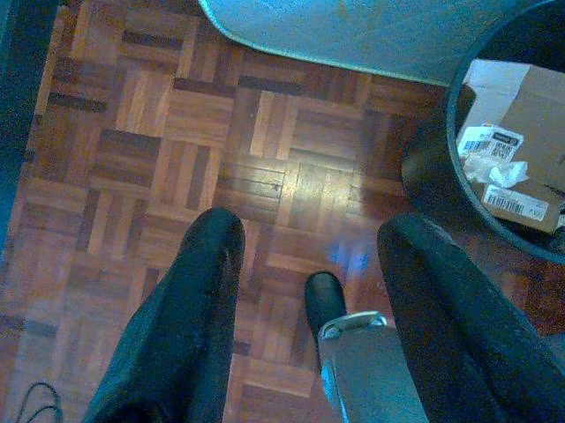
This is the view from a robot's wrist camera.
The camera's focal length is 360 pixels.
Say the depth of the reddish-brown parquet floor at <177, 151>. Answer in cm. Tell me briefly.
The z-distance from the camera to the reddish-brown parquet floor at <177, 151> is 68.9 cm.

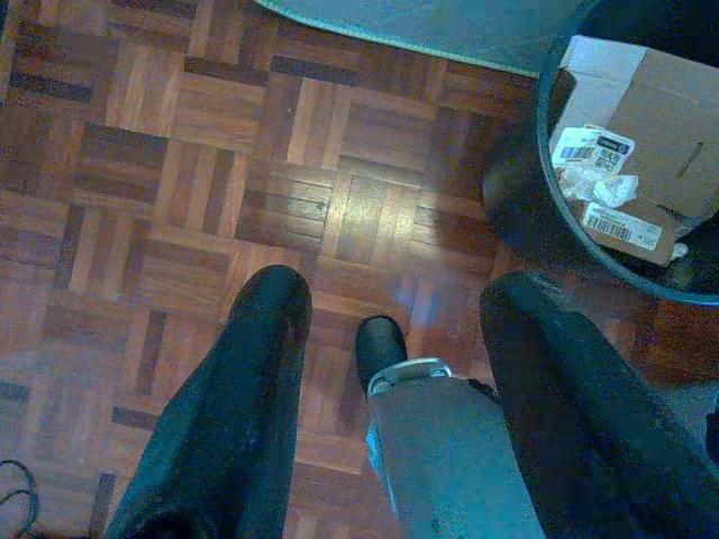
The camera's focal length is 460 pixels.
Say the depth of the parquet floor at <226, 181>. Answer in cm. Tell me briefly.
The z-distance from the camera to the parquet floor at <226, 181> is 66.0 cm.

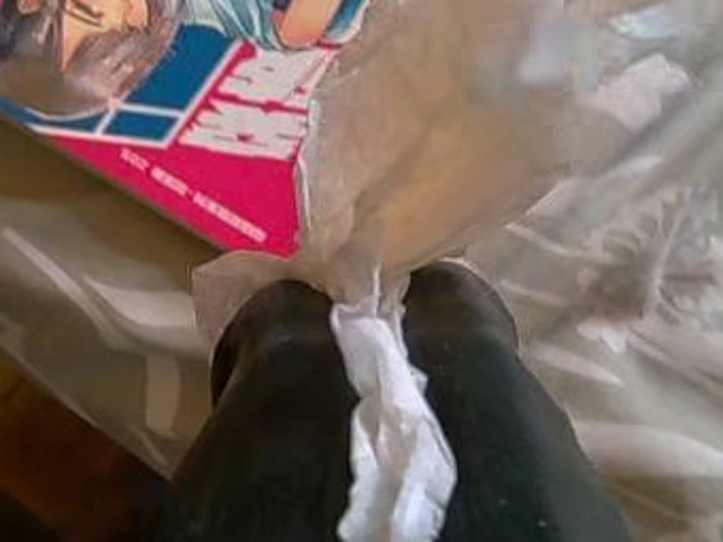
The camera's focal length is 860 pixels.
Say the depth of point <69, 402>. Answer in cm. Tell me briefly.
The z-distance from the camera to point <69, 402> is 28.5 cm.

